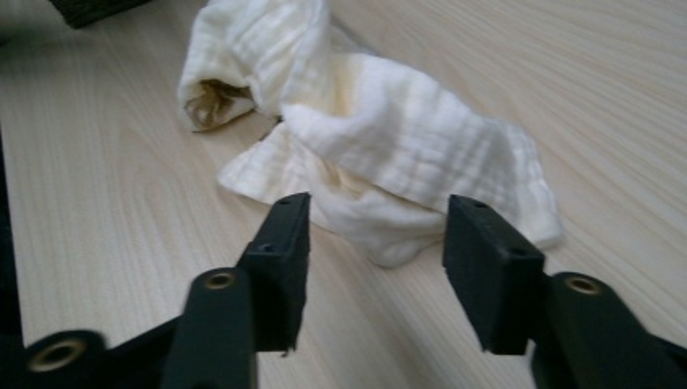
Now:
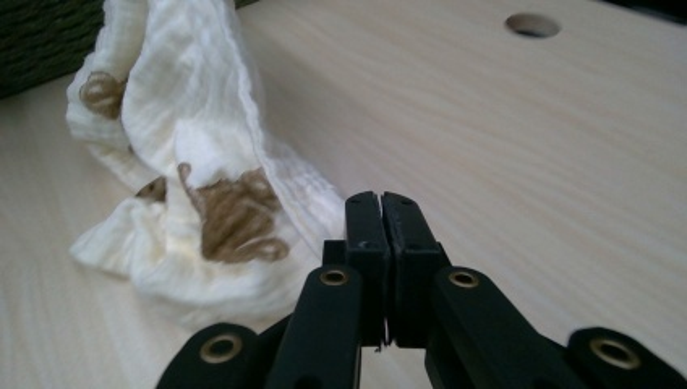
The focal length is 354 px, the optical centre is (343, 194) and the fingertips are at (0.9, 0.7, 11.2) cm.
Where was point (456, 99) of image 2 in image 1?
[648, 21]
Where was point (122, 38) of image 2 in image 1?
out of view
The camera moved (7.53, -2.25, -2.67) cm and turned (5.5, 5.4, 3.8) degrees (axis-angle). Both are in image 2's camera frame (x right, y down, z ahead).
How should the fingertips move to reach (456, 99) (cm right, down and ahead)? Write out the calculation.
Same point in image 1: (648, 21)
Lens distortion: small
Corrected for the turn = (648, 21) rotated by (-5.5, -5.4, -3.8) degrees = (574, 55)
Parallax in x = 574 − 456 = 118 px
Pixels from centre = 574 − 343 = 231 px
Depth = (focal length × move right − pixels from centre × move ahead) ÷ parallax = (354 × 7.53 − 231 × (-2.67)) ÷ 118 = (2665.62 − (-616.77)) ÷ 118 = 3282.39 ÷ 118 = 27.8 cm
Right of the camera = (x − centre x) × depth ÷ focal length = (456 − 343) × 27.8 ÷ 354 = 8.9 cm
Down from the camera = (y − centre y) × depth ÷ focal length = (99 − 194) × 27.8 ÷ 354 = -7.5 cm
Offset = (right, down, depth) − fingertips = (8.9, -7.5, 27.8) − (0.9, 0.7, 11.2) = (8.0, -8.2, 16.6) cm
Would closing now pinch that exact spot? no
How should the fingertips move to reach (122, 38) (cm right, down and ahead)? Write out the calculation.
Same point in image 1: out of view, so can't triangulate
Depth ≈ 20.0 cm
Right of the camera = (x − centre x) × depth ÷ focal length = (122 − 343) × 20.0 ÷ 354 = -12.5 cm
Down from the camera = (y − centre y) × depth ÷ focal length = (38 − 194) × 20.0 ÷ 354 = -8.8 cm
Offset = (right, down, depth) − fingertips = (-12.5, -8.8, 20.0) − (0.9, 0.7, 11.2) = (-13.4, -9.5, 8.8) cm
Would closing now pinch that exact spot? no
